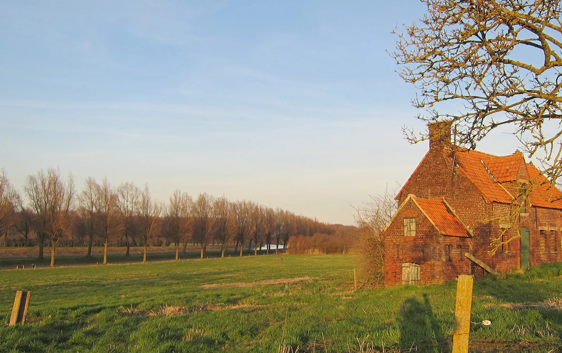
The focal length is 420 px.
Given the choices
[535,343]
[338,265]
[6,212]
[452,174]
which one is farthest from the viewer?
[338,265]

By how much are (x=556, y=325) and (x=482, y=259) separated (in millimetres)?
13979

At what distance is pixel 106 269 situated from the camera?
44.8 meters

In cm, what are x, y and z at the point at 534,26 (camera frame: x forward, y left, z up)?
(751, -461, 271)

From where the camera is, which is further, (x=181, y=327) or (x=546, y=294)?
(x=546, y=294)

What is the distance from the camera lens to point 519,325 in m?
8.61

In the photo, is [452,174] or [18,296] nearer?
[18,296]

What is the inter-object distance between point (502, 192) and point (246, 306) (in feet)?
54.1

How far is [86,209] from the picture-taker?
197ft

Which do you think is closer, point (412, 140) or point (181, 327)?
point (412, 140)

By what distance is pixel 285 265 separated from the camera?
55.0 m

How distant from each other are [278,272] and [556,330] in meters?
35.0

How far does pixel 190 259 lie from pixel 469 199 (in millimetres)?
52931

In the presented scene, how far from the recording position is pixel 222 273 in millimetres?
40800

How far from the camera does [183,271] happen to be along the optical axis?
42.8m

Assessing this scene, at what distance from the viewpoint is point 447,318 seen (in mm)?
10160

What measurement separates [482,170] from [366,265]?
29.6 feet

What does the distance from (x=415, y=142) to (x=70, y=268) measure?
153 feet

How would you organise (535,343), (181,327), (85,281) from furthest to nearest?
1. (85,281)
2. (181,327)
3. (535,343)

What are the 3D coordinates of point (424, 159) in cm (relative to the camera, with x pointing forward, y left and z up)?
(2460, -853, 102)

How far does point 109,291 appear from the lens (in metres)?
24.3

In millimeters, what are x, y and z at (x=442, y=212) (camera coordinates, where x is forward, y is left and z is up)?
(22005, -8546, -1889)

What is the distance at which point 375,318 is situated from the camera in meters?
11.4
